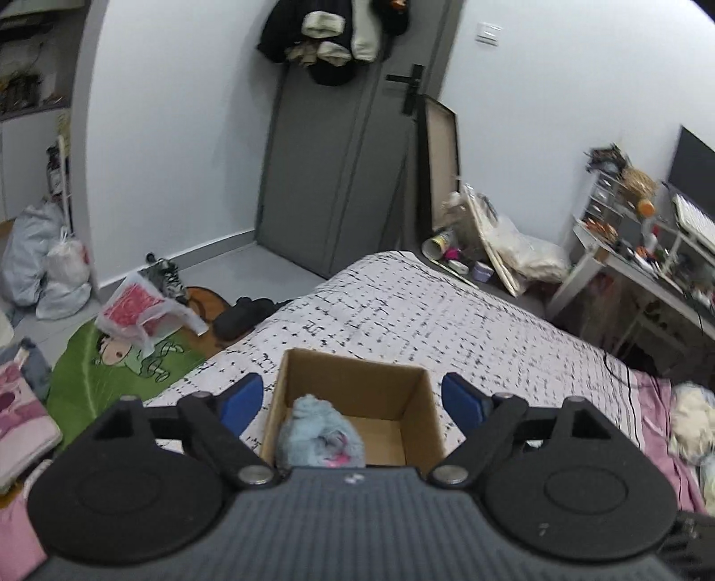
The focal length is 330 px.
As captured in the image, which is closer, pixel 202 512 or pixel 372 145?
pixel 202 512

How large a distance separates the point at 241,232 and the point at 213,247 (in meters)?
0.207

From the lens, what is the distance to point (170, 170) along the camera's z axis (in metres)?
1.113

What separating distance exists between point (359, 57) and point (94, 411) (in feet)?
4.876

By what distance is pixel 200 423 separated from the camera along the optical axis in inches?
3.01

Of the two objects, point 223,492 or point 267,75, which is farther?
point 267,75

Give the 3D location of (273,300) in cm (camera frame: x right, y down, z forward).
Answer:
(-33.8, 0.9, 138.9)

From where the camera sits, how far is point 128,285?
3.240 ft

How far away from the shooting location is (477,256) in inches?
36.74

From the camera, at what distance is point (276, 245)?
172.9 centimetres

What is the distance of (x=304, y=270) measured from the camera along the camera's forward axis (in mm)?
1651

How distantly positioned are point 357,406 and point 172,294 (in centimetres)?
101.5

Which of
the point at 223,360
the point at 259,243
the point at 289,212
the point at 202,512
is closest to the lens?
the point at 202,512

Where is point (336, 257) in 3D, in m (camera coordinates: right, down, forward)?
(-0.078, -0.191, 1.566)

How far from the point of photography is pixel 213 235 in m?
1.502

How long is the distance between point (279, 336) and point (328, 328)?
0.083m

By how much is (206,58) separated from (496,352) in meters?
1.385

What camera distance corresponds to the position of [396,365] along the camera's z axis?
352mm

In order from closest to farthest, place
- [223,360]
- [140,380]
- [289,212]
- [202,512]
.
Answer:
1. [202,512]
2. [223,360]
3. [140,380]
4. [289,212]

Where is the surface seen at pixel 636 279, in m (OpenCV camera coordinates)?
(0.677, -0.044, 0.578)

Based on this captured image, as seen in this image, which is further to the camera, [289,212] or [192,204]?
[289,212]

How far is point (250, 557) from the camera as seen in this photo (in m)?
0.038

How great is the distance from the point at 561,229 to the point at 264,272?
1.299 meters
